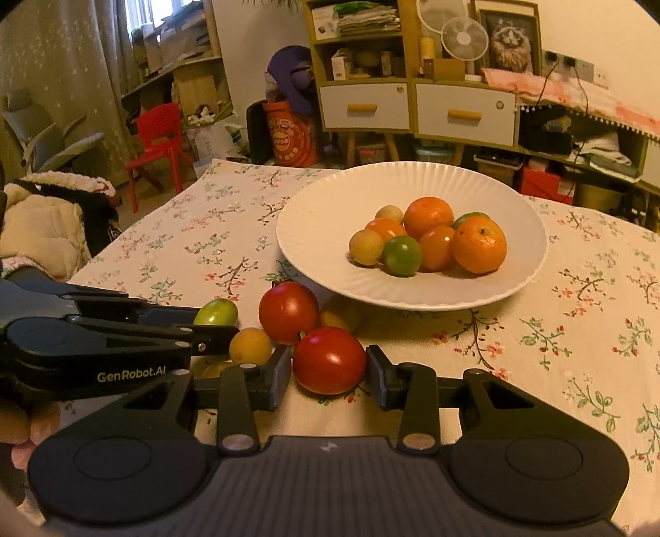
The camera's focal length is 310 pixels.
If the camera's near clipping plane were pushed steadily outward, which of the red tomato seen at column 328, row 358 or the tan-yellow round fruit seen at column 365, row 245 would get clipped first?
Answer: the red tomato
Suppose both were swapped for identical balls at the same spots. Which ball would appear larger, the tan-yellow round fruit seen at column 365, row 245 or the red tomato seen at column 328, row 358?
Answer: the red tomato
